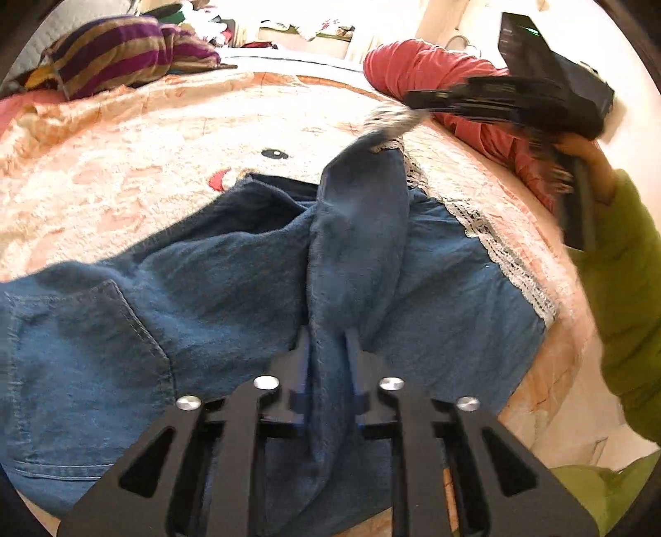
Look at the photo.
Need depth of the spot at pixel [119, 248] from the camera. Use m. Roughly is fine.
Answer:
0.14 m
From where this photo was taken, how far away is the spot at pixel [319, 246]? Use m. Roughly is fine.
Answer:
0.13 m
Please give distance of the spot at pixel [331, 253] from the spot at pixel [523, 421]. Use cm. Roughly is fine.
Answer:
19 cm
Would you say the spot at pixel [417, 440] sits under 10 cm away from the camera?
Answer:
Yes
